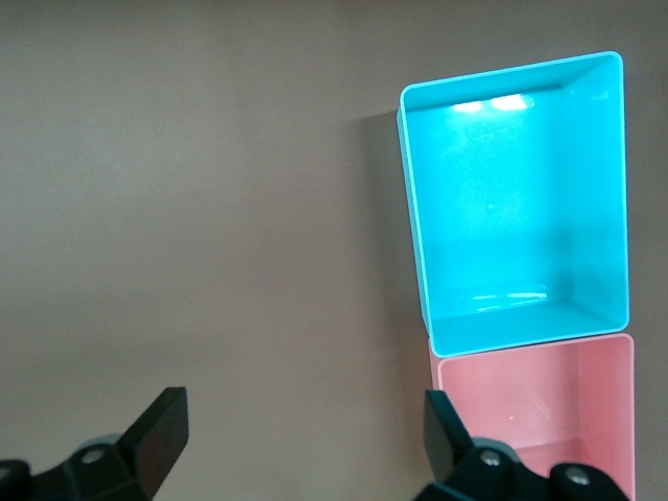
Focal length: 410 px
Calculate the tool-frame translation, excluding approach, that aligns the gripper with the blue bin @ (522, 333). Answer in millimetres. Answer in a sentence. It's 242mm to the right and 78mm down in the gripper's frame.
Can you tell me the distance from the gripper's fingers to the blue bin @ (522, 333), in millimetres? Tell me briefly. Roughly 410mm.
